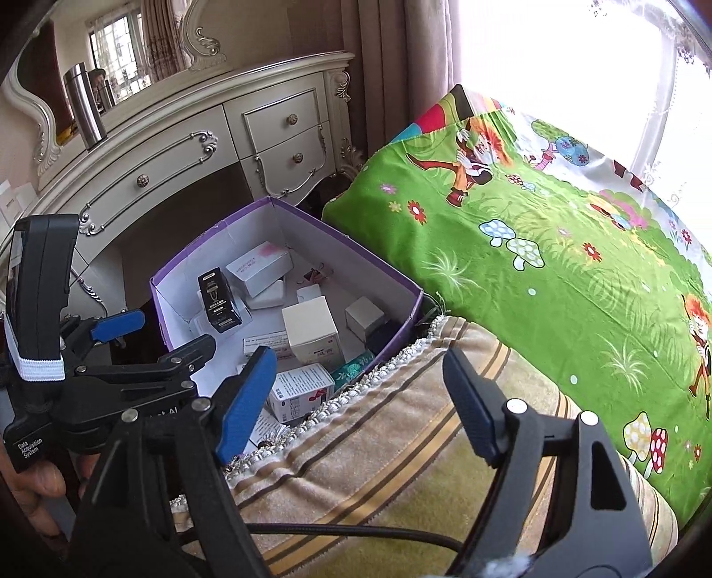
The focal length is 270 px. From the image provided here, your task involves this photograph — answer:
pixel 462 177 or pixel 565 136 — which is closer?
pixel 462 177

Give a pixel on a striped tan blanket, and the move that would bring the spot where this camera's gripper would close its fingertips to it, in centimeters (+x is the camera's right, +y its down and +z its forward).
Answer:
(401, 445), offset (2.0, 5.3, -0.6)

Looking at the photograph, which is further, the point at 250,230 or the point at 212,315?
the point at 250,230

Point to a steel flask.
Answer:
(85, 105)

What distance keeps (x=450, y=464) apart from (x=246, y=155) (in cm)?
65.5

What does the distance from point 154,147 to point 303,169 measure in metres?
0.40

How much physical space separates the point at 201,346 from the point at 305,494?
0.11 meters

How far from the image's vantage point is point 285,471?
0.12m

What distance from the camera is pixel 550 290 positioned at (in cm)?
26.6

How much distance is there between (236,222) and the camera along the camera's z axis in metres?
0.40

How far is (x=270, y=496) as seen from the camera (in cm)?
10.6

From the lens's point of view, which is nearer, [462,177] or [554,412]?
[554,412]

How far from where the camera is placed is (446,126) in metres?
0.42

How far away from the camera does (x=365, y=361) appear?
0.31 meters

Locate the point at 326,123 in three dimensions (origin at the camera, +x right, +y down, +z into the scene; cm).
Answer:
(-9.5, -41.8, 66.5)

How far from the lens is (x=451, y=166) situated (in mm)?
417

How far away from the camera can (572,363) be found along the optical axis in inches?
8.18

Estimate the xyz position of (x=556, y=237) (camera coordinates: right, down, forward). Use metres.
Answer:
(0.286, -0.056, 0.324)

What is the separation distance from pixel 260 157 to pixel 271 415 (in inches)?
21.71
